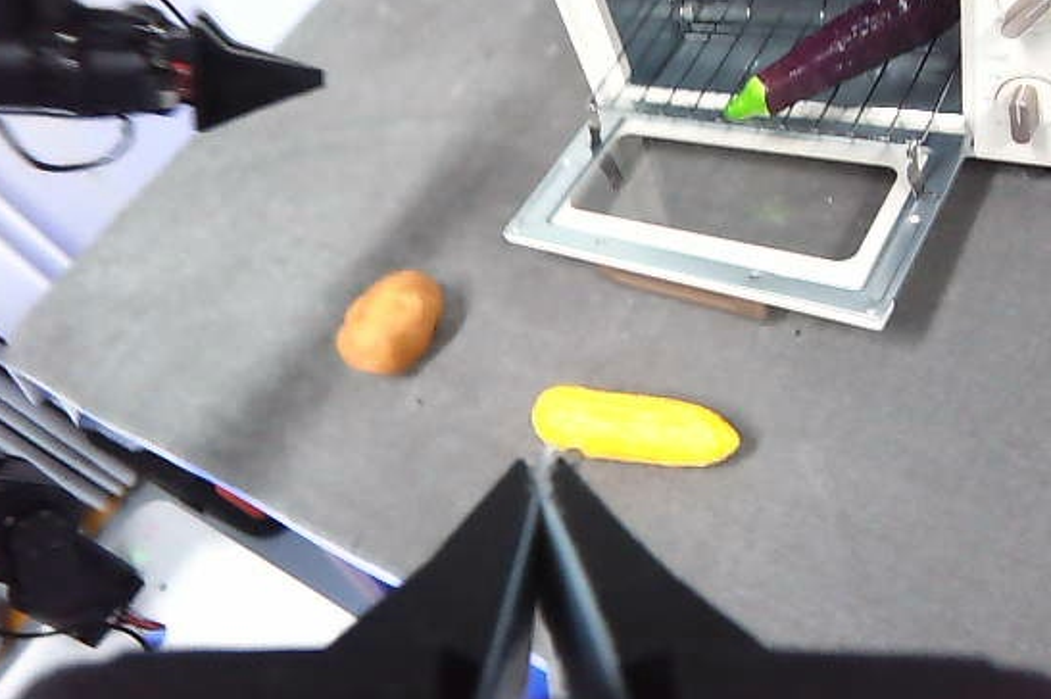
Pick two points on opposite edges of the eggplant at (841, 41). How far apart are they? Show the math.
Real size: about 3.8 cm
Endpoints: (830, 22), (861, 72)
Size in pixels = sqrt((861 - 830)^2 + (72 - 22)^2) = 59 px
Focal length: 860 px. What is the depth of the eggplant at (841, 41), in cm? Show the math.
Distance = focal length * real size / size in pixels = 860 * 3.8 / 59 = 55.4 cm
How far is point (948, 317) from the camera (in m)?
0.537
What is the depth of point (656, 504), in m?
0.533
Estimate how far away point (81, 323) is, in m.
0.865
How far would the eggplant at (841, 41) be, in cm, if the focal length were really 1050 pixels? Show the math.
Distance = focal length * real size / size in pixels = 1050 * 3.8 / 59 = 67.6 cm
